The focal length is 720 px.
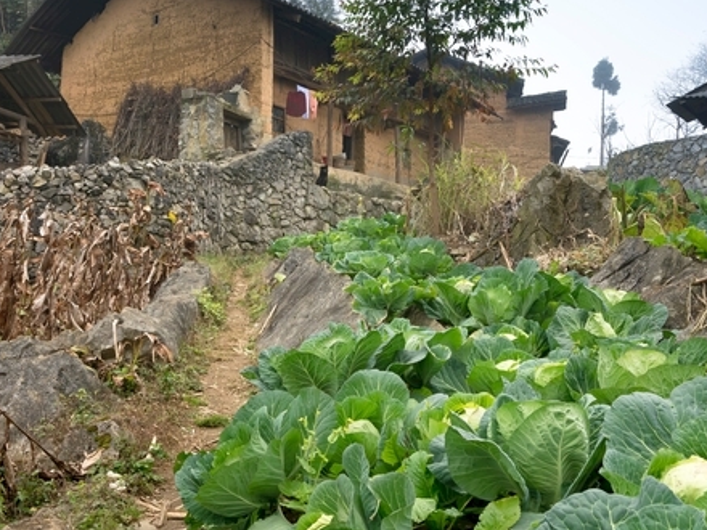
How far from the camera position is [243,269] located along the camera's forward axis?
1099 cm

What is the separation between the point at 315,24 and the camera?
18351 mm

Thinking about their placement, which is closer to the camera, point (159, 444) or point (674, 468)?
point (674, 468)

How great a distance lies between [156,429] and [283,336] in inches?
70.8

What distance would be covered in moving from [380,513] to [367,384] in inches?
21.6

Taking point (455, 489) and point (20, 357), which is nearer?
point (455, 489)

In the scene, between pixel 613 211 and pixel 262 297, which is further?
pixel 262 297

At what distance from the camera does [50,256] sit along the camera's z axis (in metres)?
5.03

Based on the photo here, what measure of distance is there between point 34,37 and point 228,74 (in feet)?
23.1

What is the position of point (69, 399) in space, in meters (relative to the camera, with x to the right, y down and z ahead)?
(-1.24, 0.59, 3.12)

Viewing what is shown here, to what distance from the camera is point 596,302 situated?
3040 mm

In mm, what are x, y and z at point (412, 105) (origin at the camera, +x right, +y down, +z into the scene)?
(1055, -2870, 13027)

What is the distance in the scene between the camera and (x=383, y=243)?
759 centimetres

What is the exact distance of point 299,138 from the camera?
15.3 m

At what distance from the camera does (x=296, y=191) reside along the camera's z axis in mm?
15103

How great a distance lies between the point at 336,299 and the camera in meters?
4.52

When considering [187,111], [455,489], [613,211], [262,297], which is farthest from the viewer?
[187,111]

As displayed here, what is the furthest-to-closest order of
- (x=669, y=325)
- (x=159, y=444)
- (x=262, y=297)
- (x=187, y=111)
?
1. (x=187, y=111)
2. (x=262, y=297)
3. (x=669, y=325)
4. (x=159, y=444)

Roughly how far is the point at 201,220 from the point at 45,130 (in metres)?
8.02

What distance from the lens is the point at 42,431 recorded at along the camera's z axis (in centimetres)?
278

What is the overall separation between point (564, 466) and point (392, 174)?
19.7 meters

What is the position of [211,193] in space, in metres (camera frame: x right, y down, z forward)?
(-2.53, -1.26, 12.82)

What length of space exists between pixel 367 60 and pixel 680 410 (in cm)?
1236
